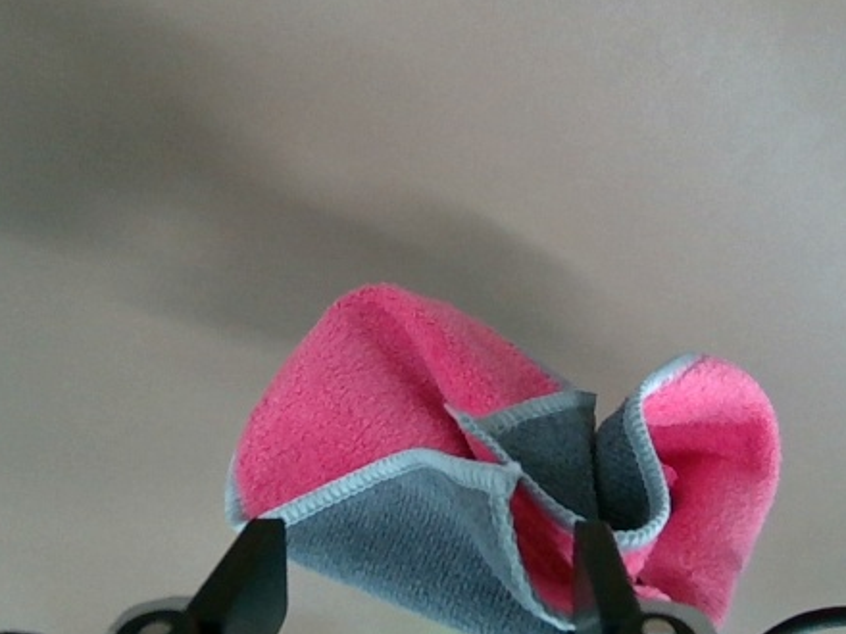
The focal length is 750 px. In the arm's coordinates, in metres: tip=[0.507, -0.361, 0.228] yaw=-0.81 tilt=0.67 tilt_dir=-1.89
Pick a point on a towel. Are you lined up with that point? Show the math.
Towel: pixel (429, 465)
Where the gripper would land if it went straight down: (409, 499)
Gap right in the image ≈ 0.006 m
Gap up in the image ≈ 0.008 m
Image right, in the arm's axes = (cos(yaw), sin(yaw)) = (cos(-0.81), sin(-0.81)) = (0.689, -0.724)
Image up, in the arm's axes = (-sin(yaw), cos(yaw)) = (0.724, 0.689)
Move = gap right · image right + gap up · image up = 0.006 · (0.689, -0.724) + 0.008 · (0.724, 0.689) = (0.010, 0.001) m
New position = tip + move = (0.507, -0.361) + (0.010, 0.001) = (0.517, -0.360) m
Length of the move = √(0.010² + 0.001²) = 0.010 m
Lined up (within 0.02 m)? 0.010 < 0.02, so yes
